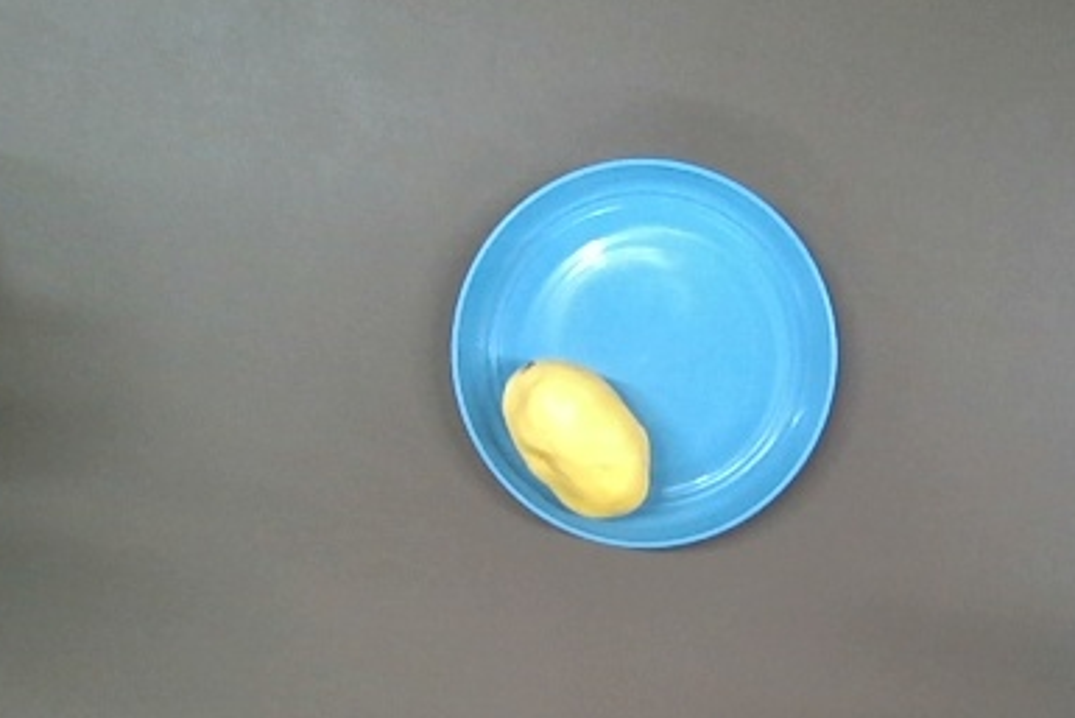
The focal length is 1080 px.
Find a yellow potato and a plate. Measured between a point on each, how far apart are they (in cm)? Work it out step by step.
Yellow potato: pixel (582, 445), depth ≈ 53.1 cm
Plate: pixel (651, 272), depth ≈ 57.0 cm
Difference in the image plane ≈ 10.0 cm
Depth difference = 57.0 − 53.1 = 3.9 cm
Distance = √(difference in the image plane² + depth difference²) = √(10.0² + 3.9²) = 10.7 cm
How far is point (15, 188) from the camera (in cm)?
57.2
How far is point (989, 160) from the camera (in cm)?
56.1
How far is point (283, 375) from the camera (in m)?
0.590
